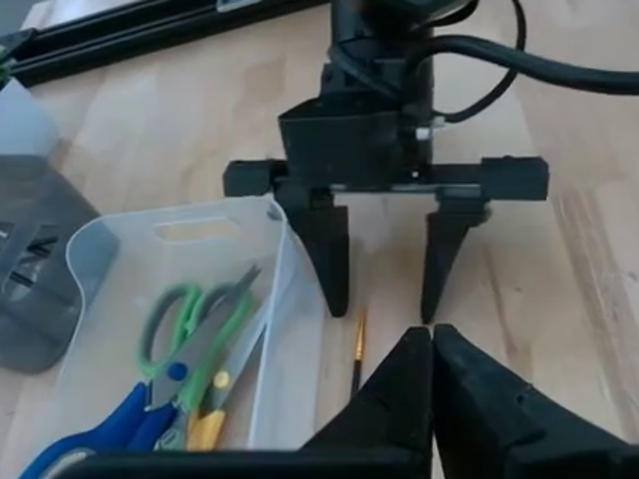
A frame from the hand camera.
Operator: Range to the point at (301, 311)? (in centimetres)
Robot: Around 31.7 centimetres.
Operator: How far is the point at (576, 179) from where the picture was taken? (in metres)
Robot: Roughly 0.299 metres.
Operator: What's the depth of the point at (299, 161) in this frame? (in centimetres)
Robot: About 22.2 centimetres.
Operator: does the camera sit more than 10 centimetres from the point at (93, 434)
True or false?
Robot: True
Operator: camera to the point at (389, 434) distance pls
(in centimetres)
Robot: Around 5.9 centimetres.
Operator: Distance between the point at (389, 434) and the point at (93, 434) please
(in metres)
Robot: They're about 0.236 metres apart.
